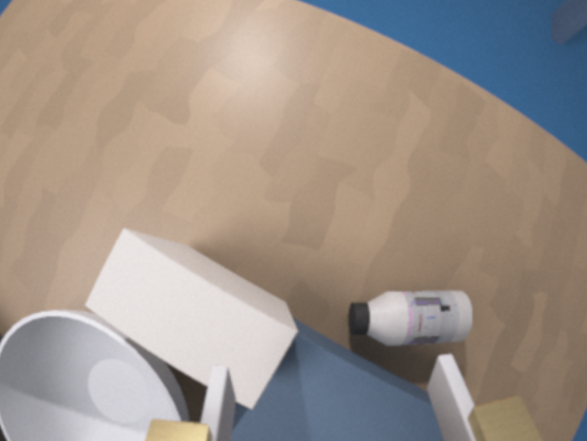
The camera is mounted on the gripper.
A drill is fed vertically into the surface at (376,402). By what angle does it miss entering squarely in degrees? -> 0
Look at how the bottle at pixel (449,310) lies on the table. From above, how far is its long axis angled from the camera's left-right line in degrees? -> 3
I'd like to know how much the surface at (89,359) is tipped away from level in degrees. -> 33
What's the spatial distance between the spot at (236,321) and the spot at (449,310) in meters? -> 0.206
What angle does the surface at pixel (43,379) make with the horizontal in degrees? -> 52
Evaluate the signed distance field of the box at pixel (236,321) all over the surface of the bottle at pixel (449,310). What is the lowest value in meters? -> 0.059
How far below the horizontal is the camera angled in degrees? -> 82
